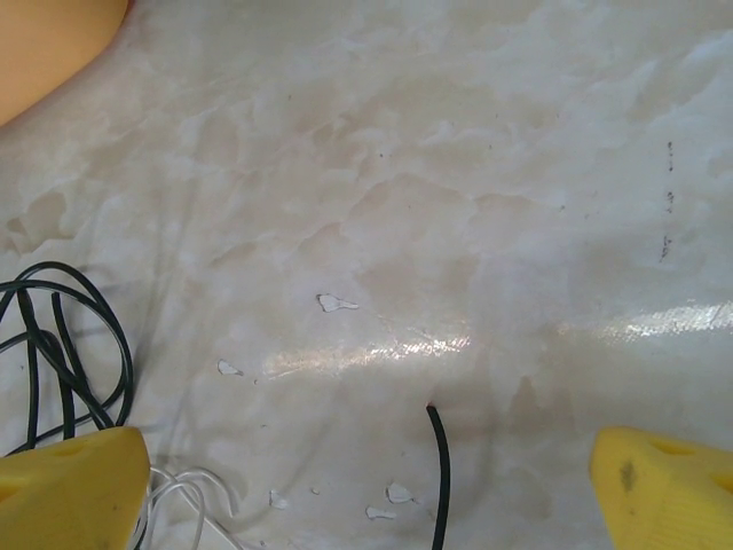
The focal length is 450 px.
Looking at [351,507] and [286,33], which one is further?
[286,33]

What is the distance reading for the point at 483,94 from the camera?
0.533 ft

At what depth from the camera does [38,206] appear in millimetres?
222

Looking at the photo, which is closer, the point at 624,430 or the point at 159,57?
the point at 624,430

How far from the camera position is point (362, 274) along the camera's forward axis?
17.0 cm

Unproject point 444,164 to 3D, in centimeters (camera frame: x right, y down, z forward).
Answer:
(2.9, -4.2, 16.4)

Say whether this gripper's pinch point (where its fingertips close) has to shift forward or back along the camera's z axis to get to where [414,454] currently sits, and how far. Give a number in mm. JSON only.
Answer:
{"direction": "forward", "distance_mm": 64}

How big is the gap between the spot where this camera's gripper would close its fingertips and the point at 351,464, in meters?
0.078

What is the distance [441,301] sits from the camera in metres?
0.160

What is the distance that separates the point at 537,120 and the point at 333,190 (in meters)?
0.078

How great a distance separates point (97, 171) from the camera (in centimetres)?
21.3

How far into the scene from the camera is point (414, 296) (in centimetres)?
16.3

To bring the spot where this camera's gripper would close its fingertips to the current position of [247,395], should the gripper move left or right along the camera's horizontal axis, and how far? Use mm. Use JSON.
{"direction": "left", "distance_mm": 48}

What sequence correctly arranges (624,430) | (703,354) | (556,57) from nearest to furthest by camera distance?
1. (624,430)
2. (703,354)
3. (556,57)

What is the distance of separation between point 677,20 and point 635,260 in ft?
0.265

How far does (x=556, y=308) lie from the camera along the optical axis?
0.488 feet

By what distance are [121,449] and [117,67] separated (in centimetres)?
20.2

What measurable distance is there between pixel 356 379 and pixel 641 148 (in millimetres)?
125

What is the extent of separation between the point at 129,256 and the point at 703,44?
23.2 centimetres

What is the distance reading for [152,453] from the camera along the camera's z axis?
0.619 ft

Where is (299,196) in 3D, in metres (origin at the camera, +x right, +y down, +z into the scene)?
(-0.027, -0.033, 0.180)

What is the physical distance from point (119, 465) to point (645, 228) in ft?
0.515

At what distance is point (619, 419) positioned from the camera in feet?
0.460

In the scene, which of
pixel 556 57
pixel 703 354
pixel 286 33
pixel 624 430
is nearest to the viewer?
pixel 624 430

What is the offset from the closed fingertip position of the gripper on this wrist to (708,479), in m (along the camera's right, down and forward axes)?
(0.052, -0.004, -0.024)

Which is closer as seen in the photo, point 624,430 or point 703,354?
point 624,430

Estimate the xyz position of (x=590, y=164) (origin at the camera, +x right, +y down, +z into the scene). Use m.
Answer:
(0.075, -0.039, 0.150)
